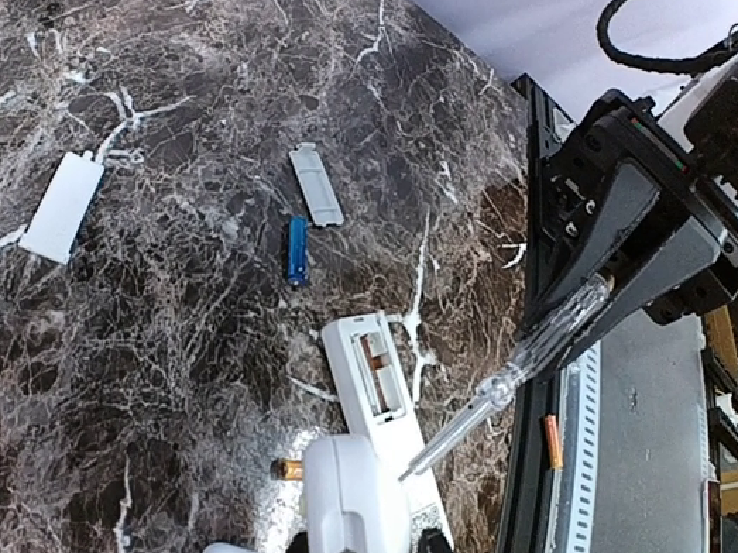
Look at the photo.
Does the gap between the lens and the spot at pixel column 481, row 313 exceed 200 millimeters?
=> yes
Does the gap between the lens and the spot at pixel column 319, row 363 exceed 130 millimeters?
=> yes
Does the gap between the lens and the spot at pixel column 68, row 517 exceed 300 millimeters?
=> no
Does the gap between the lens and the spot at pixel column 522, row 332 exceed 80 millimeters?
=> yes
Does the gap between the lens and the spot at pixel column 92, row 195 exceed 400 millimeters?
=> no
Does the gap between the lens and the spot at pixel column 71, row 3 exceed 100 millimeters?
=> yes
